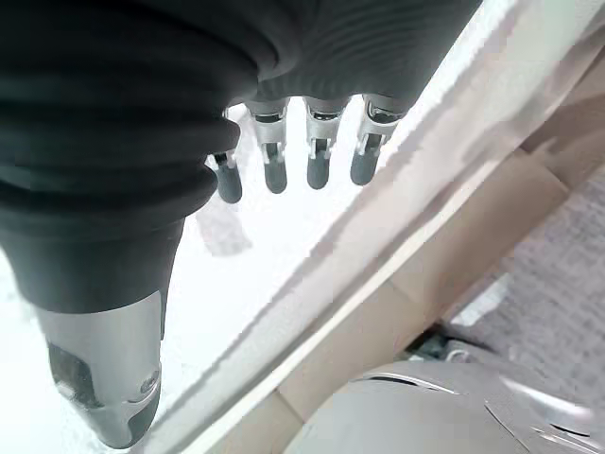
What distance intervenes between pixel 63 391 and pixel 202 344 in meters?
0.26

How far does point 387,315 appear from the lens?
0.43 meters

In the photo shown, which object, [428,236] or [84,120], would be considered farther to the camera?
[428,236]

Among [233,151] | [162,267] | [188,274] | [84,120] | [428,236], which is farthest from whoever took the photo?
[428,236]

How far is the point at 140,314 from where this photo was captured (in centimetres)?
6.2

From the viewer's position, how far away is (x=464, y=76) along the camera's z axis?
26.7 centimetres

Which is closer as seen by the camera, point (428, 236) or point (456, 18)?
point (456, 18)

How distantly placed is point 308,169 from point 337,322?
0.30 meters

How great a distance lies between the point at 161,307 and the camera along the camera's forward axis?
69 mm

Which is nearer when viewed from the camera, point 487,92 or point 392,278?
point 487,92

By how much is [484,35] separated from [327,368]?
16.64 inches

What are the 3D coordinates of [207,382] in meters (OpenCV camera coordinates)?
(-0.090, 0.160, 0.337)

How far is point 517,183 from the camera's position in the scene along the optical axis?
408 mm

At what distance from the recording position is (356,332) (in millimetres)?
434

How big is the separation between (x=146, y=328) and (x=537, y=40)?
1.369 feet

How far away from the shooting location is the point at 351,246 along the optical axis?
0.32 metres

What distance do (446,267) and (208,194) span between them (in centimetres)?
43.6

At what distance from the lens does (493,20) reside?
25.8 cm

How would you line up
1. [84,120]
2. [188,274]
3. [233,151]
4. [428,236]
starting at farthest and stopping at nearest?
[428,236] → [188,274] → [233,151] → [84,120]

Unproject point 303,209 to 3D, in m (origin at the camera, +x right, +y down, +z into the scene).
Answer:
(0.016, -0.029, 0.289)

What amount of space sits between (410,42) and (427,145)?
0.25 m

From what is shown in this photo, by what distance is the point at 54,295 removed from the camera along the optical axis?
0.05 metres

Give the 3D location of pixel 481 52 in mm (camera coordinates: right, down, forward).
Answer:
(170, -164, 265)
